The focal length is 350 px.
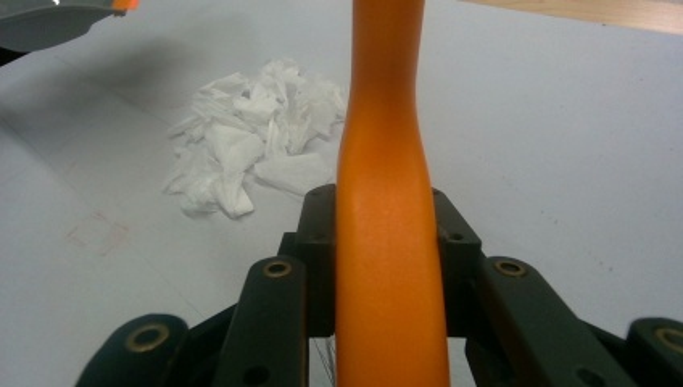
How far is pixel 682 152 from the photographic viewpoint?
21.9 centimetres

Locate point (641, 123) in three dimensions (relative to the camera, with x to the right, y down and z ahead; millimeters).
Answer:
(206, -48, 238)

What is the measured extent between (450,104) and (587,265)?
0.151 meters

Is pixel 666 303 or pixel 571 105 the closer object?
pixel 666 303

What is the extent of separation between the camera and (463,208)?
0.721 feet

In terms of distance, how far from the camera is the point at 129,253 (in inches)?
9.32

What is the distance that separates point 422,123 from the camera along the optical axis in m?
0.271

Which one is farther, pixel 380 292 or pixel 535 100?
pixel 535 100

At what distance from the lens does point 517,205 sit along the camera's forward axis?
0.705 feet

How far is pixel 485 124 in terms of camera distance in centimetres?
26.0

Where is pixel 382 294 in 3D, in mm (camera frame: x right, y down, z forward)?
(8, 20, 71)

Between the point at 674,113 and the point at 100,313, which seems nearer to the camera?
the point at 100,313

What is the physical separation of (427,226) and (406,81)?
0.042 metres

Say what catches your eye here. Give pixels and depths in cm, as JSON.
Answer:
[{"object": "scraps", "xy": [250, 145], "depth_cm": 28.3}]

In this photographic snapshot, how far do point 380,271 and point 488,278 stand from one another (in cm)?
2.1

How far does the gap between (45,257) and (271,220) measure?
0.538 feet

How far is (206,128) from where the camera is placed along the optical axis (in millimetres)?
296

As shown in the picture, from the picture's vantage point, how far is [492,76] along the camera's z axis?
293 millimetres
